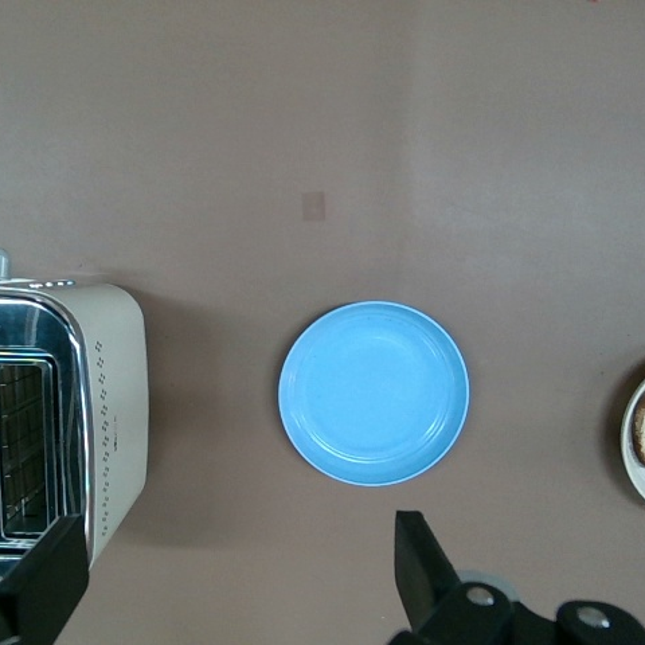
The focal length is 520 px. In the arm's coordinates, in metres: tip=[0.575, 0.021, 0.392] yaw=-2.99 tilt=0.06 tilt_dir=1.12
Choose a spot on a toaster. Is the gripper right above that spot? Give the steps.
Toaster: at (53, 352)
Where the gripper would land: (280, 335)
Error right in the picture ≈ -0.161 m
Error up in the picture ≈ 0.017 m, ignoring height (the point only appears below the landing spot because of the viewpoint)
Picture right, in the arm's axes = (cos(yaw), sin(yaw)) = (cos(-2.99), sin(-2.99)) = (-0.989, -0.151)
Picture up, in the arm's axes = (-sin(yaw), cos(yaw)) = (0.151, -0.989)
Move = error right × picture right + error up × picture up = -0.161 × (-0.989, -0.151) + 0.017 × (0.151, -0.989) = (0.162, 0.007) m
Target = tip + move = (0.575, 0.021) + (0.162, 0.007) = (0.737, 0.028) m
Distance to move = √(0.162² + 0.007²) = 0.162 m
Lined up (within 0.02 m)? 0.162 ≥ 0.02, so no
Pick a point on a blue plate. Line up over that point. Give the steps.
Blue plate: at (372, 386)
Where the gripper would land: (280, 335)
Error right in the picture ≈ 0.099 m
Error up in the picture ≈ -0.057 m
Picture right, in the arm's axes = (cos(yaw), sin(yaw)) = (cos(-2.99), sin(-2.99)) = (-0.989, -0.151)
Picture up, in the arm's axes = (-sin(yaw), cos(yaw)) = (0.151, -0.989)
Move = error right × picture right + error up × picture up = 0.099 × (-0.989, -0.151) + (-0.057) × (0.151, -0.989) = (-0.107, 0.041) m
Target = tip + move = (0.575, 0.021) + (-0.107, 0.041) = (0.468, 0.062) m
Distance to move = √((-0.107)² + 0.041²) = 0.115 m
Lined up before the move (within 0.02 m)? 0.115 ≥ 0.02, so no
